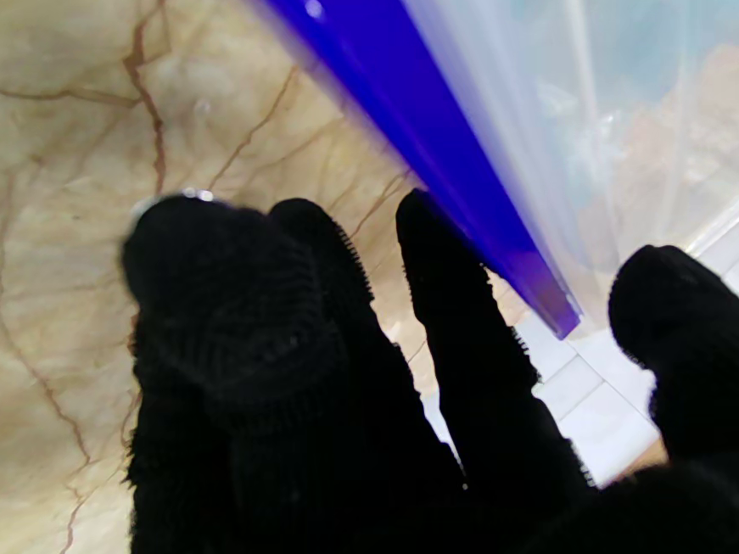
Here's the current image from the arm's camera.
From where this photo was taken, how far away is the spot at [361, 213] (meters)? That's 0.168m.
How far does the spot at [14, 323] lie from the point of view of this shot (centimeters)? Close to 13.0cm.
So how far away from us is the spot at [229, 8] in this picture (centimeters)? That's 10.2cm.
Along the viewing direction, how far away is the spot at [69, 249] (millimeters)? 123mm or so.
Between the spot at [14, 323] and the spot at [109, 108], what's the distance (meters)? Close to 0.066m.
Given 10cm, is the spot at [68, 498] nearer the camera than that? No
